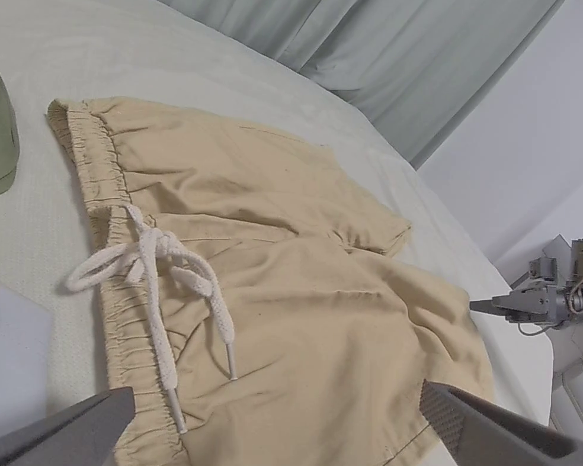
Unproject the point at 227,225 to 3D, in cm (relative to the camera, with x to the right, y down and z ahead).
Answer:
(-4.6, -0.6, 21.9)

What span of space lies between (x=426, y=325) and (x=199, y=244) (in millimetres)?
290

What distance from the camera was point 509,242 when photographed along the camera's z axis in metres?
1.935

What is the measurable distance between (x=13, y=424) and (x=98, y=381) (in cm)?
4.7

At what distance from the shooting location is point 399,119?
1808 mm

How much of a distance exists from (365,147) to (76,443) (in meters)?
0.948

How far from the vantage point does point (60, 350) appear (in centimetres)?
11.7

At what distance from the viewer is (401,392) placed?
23.8 cm

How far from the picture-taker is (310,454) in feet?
0.489

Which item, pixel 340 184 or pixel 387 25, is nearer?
pixel 340 184

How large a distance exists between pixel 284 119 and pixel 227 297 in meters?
0.486

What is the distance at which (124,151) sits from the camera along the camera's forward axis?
0.193 meters

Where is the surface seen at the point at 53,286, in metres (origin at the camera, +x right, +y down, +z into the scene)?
(-0.126, 0.028, 0.134)

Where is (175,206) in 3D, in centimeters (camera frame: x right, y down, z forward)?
(-7.8, -1.8, 19.8)

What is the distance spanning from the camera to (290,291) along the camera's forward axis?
0.691 ft

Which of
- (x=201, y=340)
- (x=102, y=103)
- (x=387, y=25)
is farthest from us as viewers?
(x=387, y=25)

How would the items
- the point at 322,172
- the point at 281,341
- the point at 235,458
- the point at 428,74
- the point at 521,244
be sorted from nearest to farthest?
the point at 235,458 < the point at 281,341 < the point at 322,172 < the point at 428,74 < the point at 521,244

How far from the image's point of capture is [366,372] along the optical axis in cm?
22.8

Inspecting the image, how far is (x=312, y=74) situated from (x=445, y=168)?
127.7 centimetres

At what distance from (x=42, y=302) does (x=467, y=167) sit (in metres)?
2.351

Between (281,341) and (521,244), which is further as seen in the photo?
(521,244)

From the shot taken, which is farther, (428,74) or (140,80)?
(428,74)

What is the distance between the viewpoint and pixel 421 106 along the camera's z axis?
5.830ft
